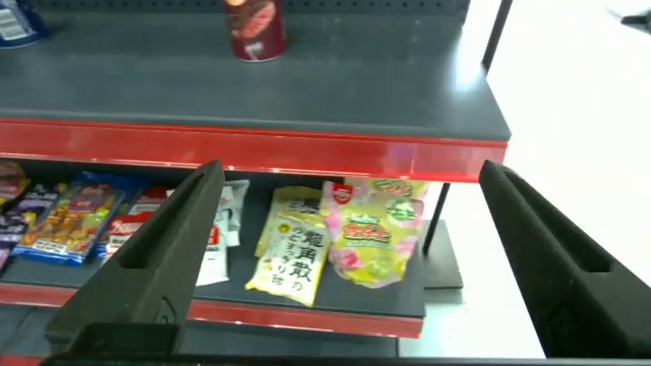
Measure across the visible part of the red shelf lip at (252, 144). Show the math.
Real size ≈ 4.0 cm
Edges: (251, 171), (253, 130)
Size in pixels = √((253 − 251)² + (171 − 130)²) = 41 px
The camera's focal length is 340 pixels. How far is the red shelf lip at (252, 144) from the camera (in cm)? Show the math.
Distance from the camera = focal length × real size ÷ size in pixels = 340 × 4.0 ÷ 41 = 33.2 cm
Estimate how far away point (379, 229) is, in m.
0.57
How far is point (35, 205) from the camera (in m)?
0.80
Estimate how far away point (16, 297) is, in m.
0.69
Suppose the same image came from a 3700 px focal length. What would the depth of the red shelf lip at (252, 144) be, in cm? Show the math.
Distance from the camera = focal length × real size ÷ size in pixels = 3700 × 4.0 ÷ 41 = 361.0 cm
